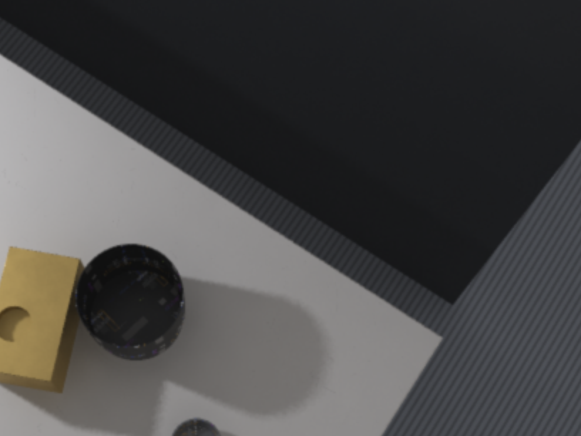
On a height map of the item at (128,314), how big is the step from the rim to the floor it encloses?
Approx. 0.087 m
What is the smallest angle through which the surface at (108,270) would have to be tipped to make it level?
Approx. 86°
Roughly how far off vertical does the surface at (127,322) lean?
Approx. 90°
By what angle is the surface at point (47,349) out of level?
Approx. 0°
